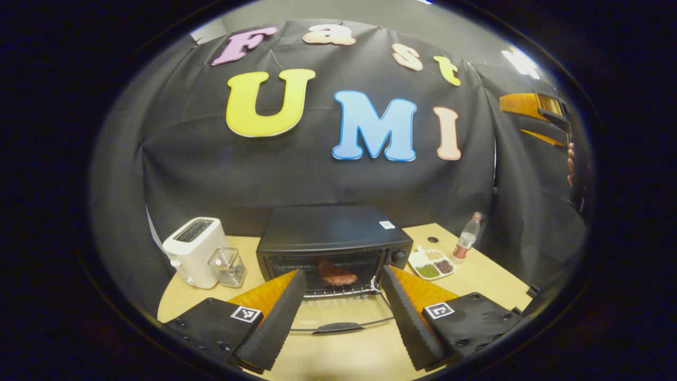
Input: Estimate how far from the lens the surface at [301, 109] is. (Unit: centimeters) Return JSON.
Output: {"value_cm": 52.0}
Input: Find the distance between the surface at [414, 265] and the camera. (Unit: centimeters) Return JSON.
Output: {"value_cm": 47.0}
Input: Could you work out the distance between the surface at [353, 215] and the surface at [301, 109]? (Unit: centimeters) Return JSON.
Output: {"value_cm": 44.6}
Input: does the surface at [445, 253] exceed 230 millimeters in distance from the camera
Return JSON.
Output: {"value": true}
